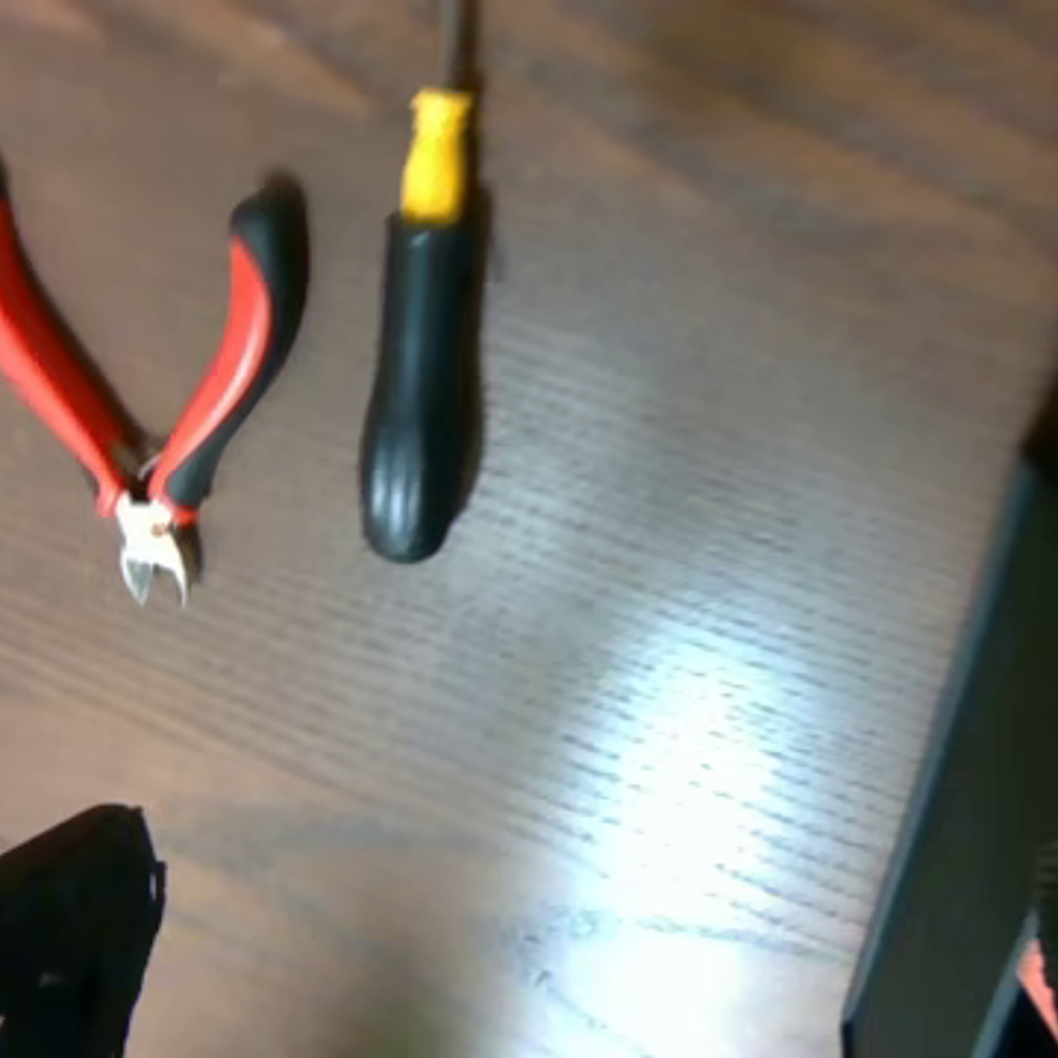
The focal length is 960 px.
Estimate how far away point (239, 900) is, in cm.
30.3
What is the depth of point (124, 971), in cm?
9.1
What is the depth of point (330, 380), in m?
0.225
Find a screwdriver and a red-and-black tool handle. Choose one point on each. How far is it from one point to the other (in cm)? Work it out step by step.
Screwdriver: at (421, 415), depth ≈ 20.4 cm
Red-and-black tool handle: at (271, 216), depth ≈ 20.1 cm
Offset in the image plane ≈ 5.3 cm
Depth offset = 20.4 - 20.1 = 0.3 cm
Total distance = sqrt(offset in the image plane^2 + depth offset^2) = sqrt(5.3^2 + 0.3^2) = 5.3 cm
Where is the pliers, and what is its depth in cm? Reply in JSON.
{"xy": [154, 489], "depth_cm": 23.1}
